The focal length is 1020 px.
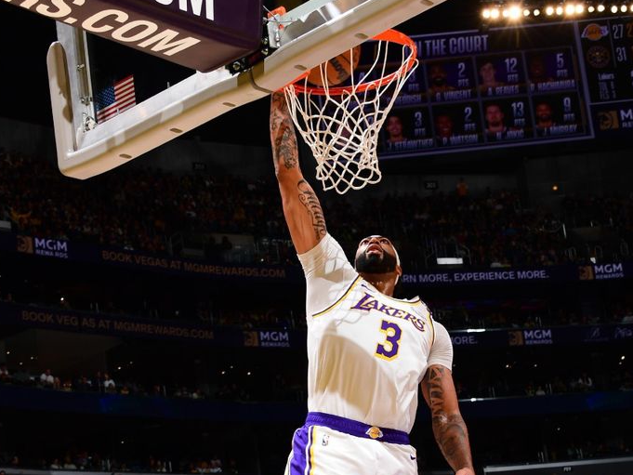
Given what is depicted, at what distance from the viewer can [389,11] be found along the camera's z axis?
410cm

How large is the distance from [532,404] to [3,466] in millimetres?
15512

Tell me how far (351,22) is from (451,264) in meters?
29.1

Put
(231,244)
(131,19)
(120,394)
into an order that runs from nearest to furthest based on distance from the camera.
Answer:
(131,19)
(120,394)
(231,244)

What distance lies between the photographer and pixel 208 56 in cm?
436

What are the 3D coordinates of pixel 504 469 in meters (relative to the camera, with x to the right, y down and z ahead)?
(5.54, 6.86, 30.02)

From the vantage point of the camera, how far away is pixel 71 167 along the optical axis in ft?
16.5

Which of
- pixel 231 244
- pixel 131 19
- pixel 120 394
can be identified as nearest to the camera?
pixel 131 19

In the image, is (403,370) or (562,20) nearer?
(403,370)

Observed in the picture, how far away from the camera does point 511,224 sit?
115 feet

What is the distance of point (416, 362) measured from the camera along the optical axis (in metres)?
4.73

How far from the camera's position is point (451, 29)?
1324 inches

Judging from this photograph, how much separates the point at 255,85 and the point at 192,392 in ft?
87.9

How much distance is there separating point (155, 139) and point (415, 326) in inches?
59.1

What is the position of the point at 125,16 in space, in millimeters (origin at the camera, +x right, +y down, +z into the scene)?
(-746, -862, 3995)

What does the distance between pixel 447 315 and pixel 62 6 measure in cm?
2861

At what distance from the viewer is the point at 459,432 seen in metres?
4.93

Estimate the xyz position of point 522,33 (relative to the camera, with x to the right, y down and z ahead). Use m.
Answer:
(6.06, -5.98, 29.95)

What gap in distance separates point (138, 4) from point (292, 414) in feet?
86.1

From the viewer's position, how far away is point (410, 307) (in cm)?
494

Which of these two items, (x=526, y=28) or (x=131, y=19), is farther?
(x=526, y=28)

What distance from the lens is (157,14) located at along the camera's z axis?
4.00 metres

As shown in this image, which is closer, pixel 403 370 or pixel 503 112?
pixel 403 370
